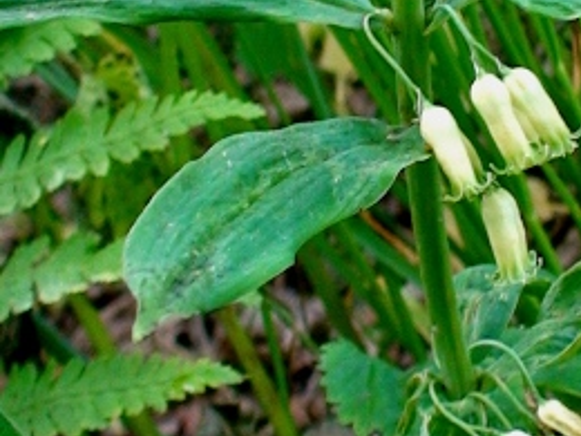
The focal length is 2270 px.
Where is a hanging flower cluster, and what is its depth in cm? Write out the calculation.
Position in the image: (515, 146)
Opposite edges: (499, 77), (501, 280)
Apparent size = √((501 - 499)² + (280 - 77)²) = 203 px
Actual size ≈ 4.5 cm
Depth = focal length × actual size / apparent size = 2270 × 4.5 / 203 = 50.3 cm
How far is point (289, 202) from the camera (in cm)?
47.5
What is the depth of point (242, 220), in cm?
46.8
